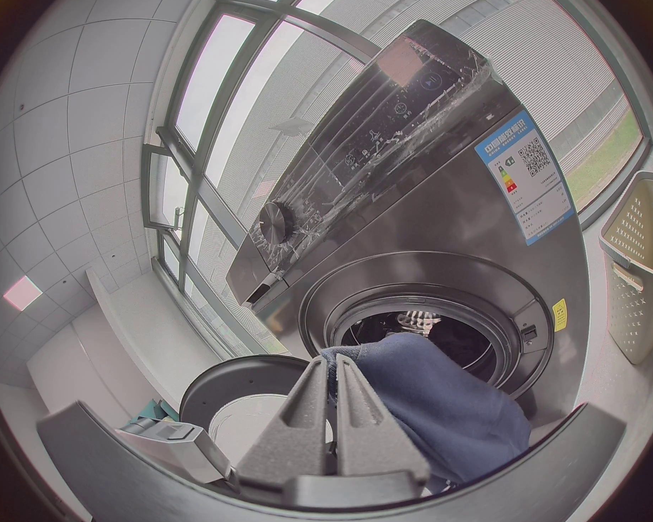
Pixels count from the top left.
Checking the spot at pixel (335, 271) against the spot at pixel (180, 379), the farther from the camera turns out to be the spot at pixel (180, 379).
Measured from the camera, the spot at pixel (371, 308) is 25.5 cm away.
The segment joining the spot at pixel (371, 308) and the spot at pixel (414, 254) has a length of 10.3 cm.
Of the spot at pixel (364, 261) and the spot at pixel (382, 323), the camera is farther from the spot at pixel (382, 323).
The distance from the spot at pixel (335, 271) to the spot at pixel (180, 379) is 370.7 cm.
